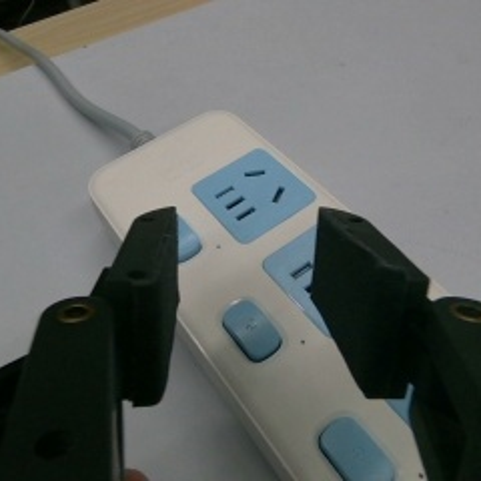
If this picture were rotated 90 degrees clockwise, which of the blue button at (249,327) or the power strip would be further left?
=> the blue button
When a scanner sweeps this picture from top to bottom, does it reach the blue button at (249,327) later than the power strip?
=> yes
